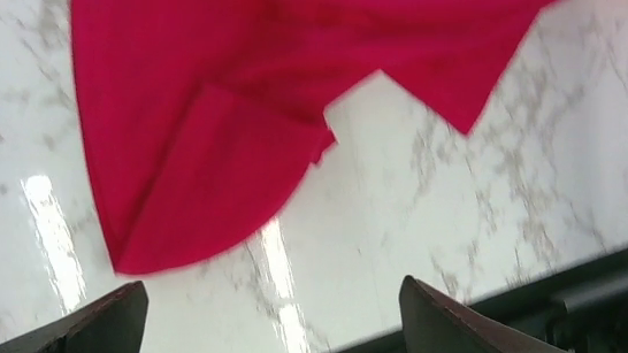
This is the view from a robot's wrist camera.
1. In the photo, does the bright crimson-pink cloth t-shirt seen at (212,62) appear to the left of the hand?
yes
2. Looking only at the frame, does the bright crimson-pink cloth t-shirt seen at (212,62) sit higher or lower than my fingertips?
In the frame, the bright crimson-pink cloth t-shirt seen at (212,62) appears higher than the fingertips.
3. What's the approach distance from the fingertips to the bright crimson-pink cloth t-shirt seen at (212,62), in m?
It's 0.203 meters.
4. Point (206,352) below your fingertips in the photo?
Yes.
